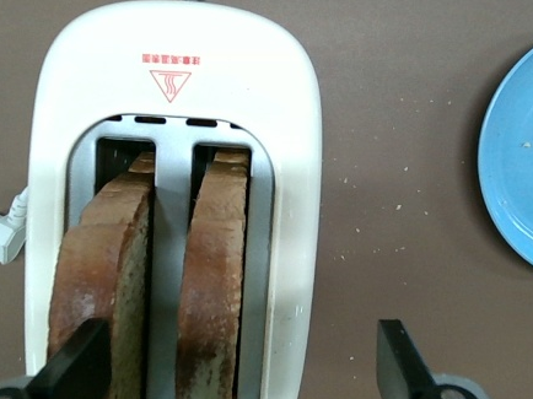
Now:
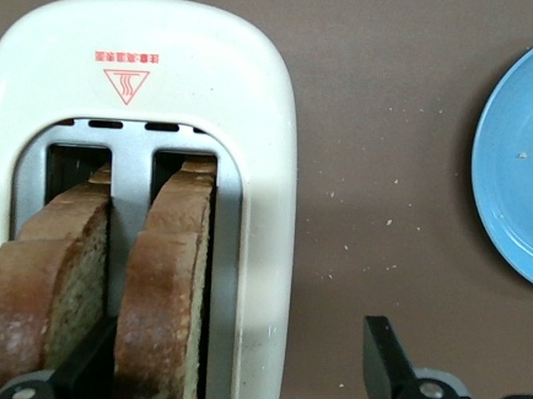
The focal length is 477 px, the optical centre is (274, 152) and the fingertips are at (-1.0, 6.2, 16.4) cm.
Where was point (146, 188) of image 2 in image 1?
[187, 178]
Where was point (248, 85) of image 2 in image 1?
[281, 85]
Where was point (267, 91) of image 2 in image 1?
[297, 90]
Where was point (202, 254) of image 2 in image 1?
[242, 238]
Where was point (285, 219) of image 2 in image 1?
[312, 207]
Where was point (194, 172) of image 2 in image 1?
[227, 162]
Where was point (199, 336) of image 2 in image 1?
[239, 310]
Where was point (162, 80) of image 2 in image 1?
[203, 80]
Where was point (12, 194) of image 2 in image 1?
[67, 183]
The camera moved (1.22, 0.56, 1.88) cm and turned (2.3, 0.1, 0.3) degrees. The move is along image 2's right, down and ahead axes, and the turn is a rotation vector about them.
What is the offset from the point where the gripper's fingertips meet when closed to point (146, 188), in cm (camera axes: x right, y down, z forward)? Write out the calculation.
Match in image 1: (187, 178)
Lens distortion: small
With the camera's turn undone = (187, 178) rotated by (-2.3, -0.1, -0.3) degrees = (186, 198)
Shift in x = 186 - 146 = 40 px
Pixels from centre = 186 - 274 = -88 px
Depth = (focal length * move right - pixels from centre * move ahead) / shift = (477 * 1.22 - (-88) * 1.88) / 40 = (581.94 - (-165.44)) / 40 = 747.38 / 40 = 18.7 cm
Right of the camera = (x - centre x) * depth / focal length = (146 - 274) * 18.7 / 477 = -5.0 cm
Down from the camera = (y - centre y) * depth / focal length = (188 - 152) * 18.7 / 477 = 1.4 cm
Offset = (right, down, depth) - fingertips = (-5.0, 1.4, 18.7) - (-1.0, 6.2, 16.4) = (-4.0, -4.8, 2.3) cm
Would closing now pinch that exact spot? no
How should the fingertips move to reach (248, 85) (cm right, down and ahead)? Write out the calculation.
Match in image 1: (281, 85)
Lens distortion: small
With the camera's turn undone = (281, 85) rotated by (-2.3, -0.1, -0.3) degrees = (280, 104)
Shift in x = 280 - 248 = 32 px
Pixels from centre = 280 - 274 = 6 px
Depth = (focal length * move right - pixels from centre * move ahead) / shift = (477 * 1.22 - 6 * 1.88) / 32 = (581.94 - 11.28) / 32 = 570.66 / 32 = 17.8 cm
Right of the camera = (x - centre x) * depth / focal length = (248 - 274) * 17.8 / 477 = -1.0 cm
Down from the camera = (y - centre y) * depth / focal length = (85 - 152) * 17.8 / 477 = -2.5 cm
Offset = (right, down, depth) - fingertips = (-1.0, -2.5, 17.8) - (-1.0, 6.2, 16.4) = (0.0, -8.7, 1.4) cm
Would closing now pinch that exact spot? no
